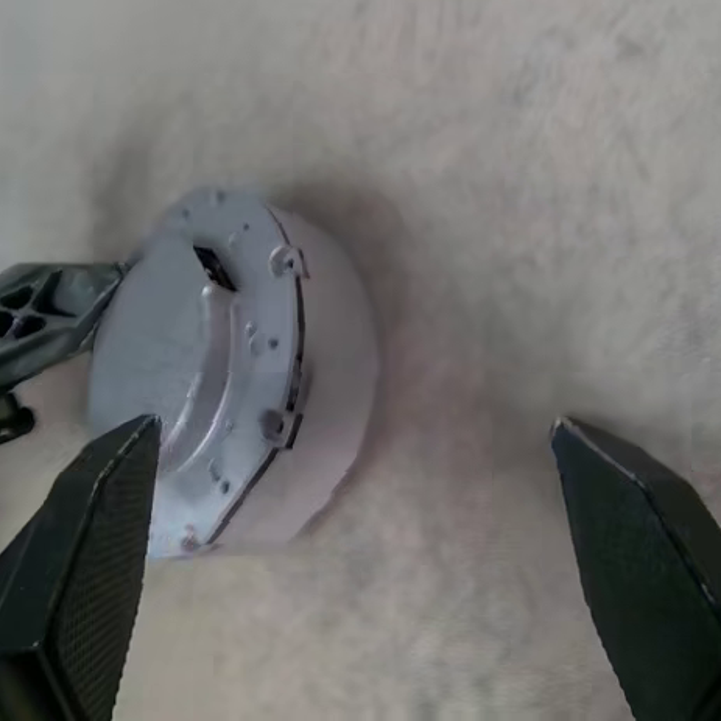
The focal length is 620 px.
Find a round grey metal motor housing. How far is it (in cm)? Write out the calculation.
Pixel: (235, 335)
Opposite edges: (233, 192), (233, 545)
Size in the image = 545 - 192 = 353 px
True size: about 7.8 cm
Distance = focal length * true size / size in the image = 620 * 7.8 / 353 = 13.7 cm
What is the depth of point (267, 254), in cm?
12.8
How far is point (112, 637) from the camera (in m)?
0.075
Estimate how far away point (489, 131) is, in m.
0.130
